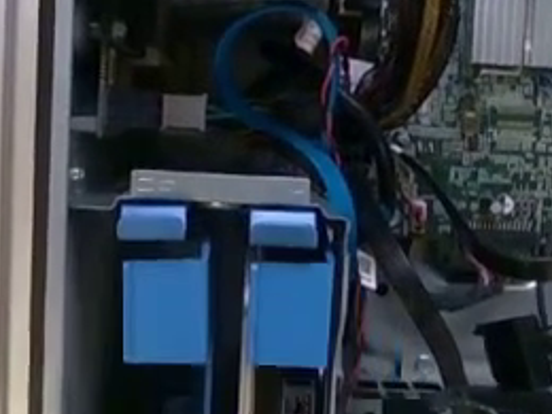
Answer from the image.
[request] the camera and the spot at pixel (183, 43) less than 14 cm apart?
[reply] No
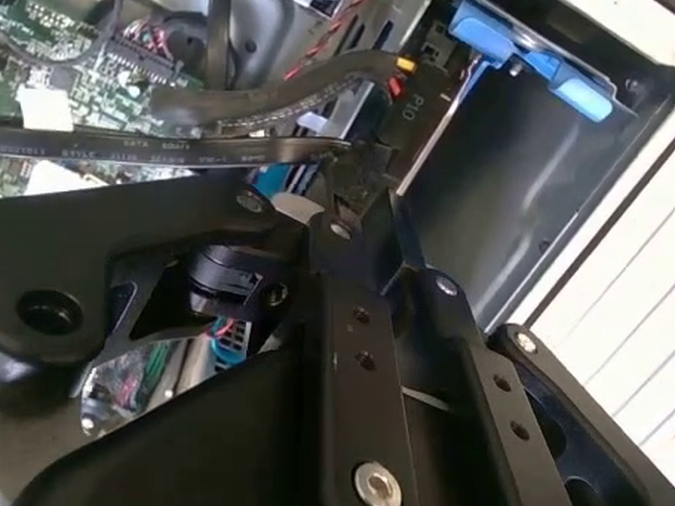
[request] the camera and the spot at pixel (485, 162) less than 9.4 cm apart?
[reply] No
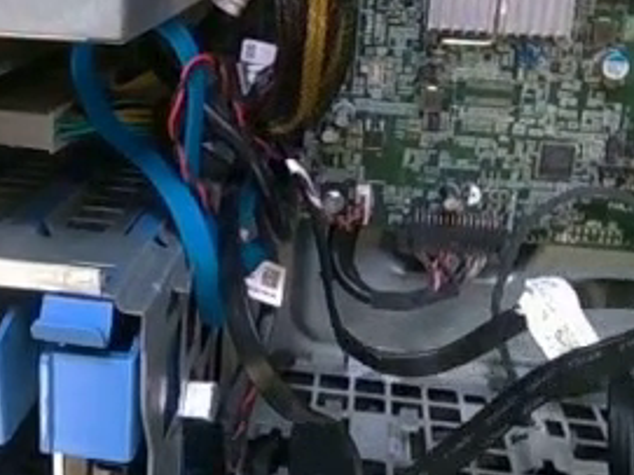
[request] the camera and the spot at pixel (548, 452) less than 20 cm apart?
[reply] No
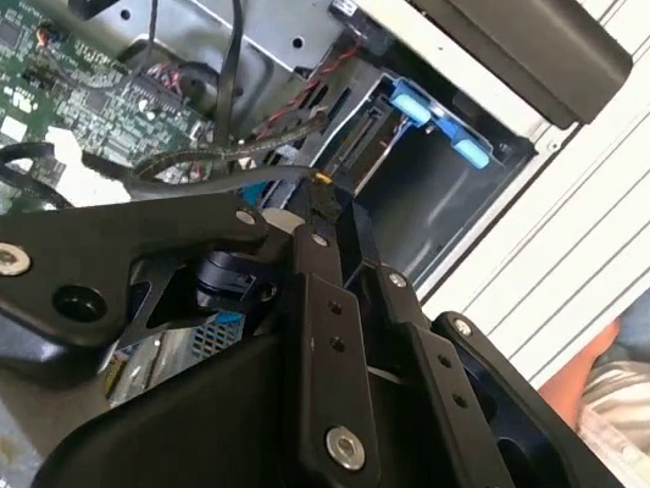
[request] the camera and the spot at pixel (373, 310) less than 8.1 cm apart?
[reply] No
